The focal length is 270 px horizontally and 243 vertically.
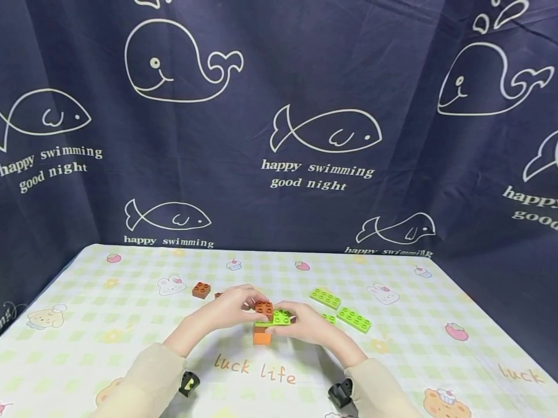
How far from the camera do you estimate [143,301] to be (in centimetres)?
57.6

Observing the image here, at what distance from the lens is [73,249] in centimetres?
66.5

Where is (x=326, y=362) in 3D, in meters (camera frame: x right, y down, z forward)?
(0.083, 0.306, 0.505)

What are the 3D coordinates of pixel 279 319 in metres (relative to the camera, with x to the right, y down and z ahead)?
(0.000, 0.221, 0.498)

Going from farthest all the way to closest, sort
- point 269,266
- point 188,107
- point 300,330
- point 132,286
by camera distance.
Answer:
point 269,266 > point 132,286 > point 188,107 > point 300,330

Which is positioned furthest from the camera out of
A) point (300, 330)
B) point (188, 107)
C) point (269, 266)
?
point (269, 266)

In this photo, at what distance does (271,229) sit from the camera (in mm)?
746

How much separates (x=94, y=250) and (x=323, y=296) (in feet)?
2.051

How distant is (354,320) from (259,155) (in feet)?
1.446

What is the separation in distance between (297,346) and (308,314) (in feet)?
0.326

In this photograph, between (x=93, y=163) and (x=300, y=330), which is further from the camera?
(x=93, y=163)

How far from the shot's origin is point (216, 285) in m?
0.648

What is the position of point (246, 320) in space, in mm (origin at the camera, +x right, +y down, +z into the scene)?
(-55, 205, 451)

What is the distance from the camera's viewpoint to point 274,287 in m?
0.664

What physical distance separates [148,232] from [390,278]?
0.668 meters

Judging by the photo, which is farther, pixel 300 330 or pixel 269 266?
pixel 269 266

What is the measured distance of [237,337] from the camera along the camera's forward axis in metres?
0.521

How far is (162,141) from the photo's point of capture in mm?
588

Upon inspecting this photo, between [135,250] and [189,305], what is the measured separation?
0.901 ft

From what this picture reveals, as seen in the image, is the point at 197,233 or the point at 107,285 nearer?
the point at 107,285

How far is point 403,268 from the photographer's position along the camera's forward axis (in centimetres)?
80.2

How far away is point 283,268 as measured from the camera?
0.740m

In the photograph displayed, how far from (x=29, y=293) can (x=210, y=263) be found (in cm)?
40.5
